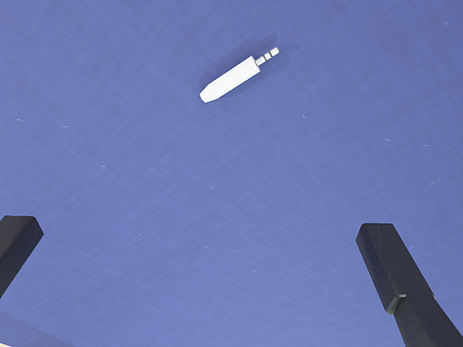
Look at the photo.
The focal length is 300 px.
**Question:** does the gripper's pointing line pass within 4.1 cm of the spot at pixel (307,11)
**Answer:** nope

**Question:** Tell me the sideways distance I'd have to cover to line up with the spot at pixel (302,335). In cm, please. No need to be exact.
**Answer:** 10 cm right

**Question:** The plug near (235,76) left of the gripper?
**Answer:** nope

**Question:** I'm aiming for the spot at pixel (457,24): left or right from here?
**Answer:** right

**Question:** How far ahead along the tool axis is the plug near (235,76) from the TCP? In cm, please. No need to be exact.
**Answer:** 9 cm

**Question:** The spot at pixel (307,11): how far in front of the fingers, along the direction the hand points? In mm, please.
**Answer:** 100 mm

